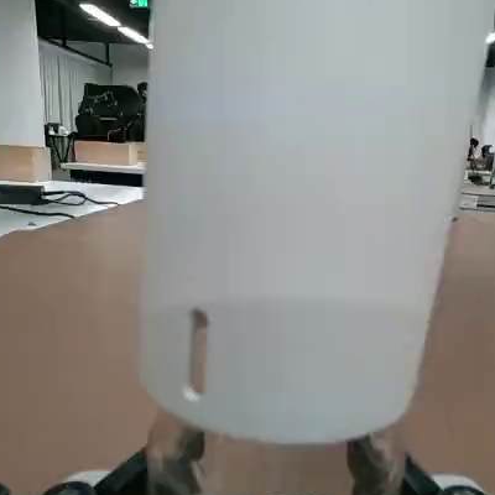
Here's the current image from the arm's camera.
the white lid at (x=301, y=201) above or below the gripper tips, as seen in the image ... above
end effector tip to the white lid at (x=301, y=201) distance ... 10 cm
